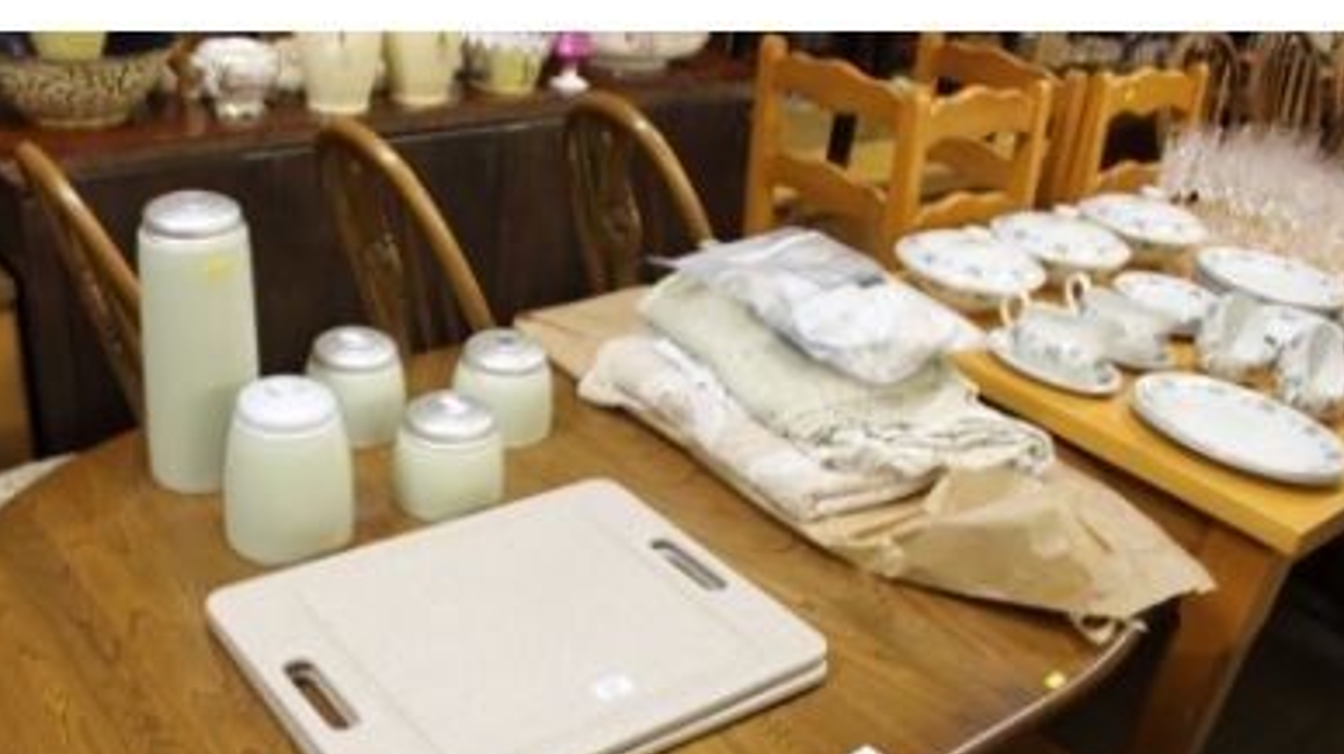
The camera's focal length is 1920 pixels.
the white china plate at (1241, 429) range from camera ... 217.5 centimeters
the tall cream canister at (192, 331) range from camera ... 180.3 centimeters
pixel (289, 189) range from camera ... 295.6 centimeters
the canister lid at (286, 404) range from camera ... 174.1 centimeters
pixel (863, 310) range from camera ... 197.4 centimeters
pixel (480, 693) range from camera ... 159.8 centimeters
